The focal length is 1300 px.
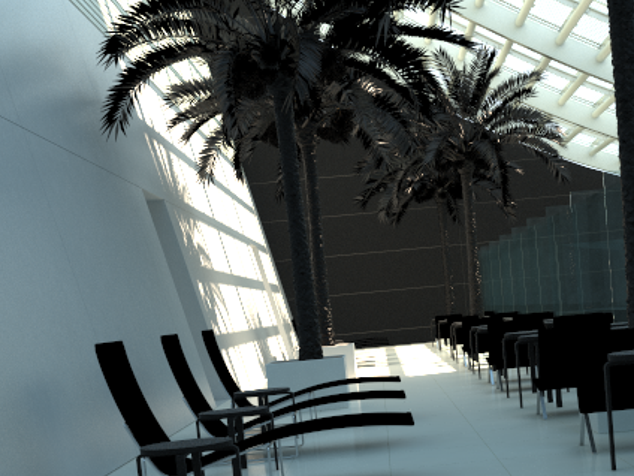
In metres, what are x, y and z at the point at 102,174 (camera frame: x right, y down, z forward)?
(-2.57, -0.72, 16.43)

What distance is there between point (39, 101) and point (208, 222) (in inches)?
490

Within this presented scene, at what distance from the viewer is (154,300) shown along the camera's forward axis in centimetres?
1695

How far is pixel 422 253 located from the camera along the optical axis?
137ft

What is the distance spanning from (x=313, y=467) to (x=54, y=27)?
8.31 m

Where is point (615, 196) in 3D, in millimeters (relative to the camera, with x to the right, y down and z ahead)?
(3738, -518, 16431)

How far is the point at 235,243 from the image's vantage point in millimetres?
30865

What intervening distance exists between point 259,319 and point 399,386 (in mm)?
10805

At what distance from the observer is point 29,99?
45.1 feet

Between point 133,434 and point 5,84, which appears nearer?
point 133,434

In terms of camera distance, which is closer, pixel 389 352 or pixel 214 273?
pixel 214 273

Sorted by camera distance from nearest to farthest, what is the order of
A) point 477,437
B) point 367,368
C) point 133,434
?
point 133,434 → point 477,437 → point 367,368

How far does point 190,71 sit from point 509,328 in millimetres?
19071

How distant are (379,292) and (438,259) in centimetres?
216

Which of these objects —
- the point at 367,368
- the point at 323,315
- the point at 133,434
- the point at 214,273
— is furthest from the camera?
the point at 367,368

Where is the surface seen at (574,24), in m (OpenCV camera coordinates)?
(5.22, -4.24, 27.08)

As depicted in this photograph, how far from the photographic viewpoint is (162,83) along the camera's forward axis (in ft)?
88.7

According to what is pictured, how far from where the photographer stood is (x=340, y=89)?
2158 centimetres

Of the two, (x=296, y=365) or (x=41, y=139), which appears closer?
(x=41, y=139)

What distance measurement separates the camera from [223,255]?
27275mm

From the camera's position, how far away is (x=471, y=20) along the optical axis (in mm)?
29287

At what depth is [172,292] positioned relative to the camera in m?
18.7

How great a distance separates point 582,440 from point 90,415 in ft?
14.1
